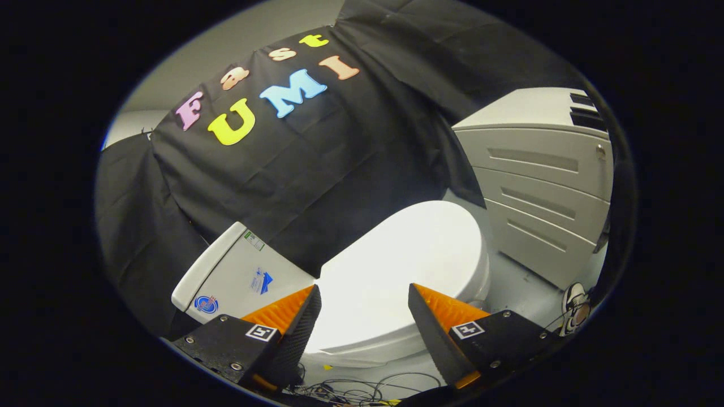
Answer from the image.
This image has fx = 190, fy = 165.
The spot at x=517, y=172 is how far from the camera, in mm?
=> The camera is 302 mm from the spot at x=517, y=172.
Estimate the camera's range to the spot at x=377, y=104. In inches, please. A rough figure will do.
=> I'd say 40 in.
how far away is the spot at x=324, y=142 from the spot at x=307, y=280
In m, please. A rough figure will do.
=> roughly 0.85 m
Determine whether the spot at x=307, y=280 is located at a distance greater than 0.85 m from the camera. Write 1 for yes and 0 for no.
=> 0
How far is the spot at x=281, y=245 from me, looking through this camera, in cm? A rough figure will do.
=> Roughly 103 cm from the viewpoint.
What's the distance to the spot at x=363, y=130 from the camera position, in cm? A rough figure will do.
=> 104 cm from the camera.
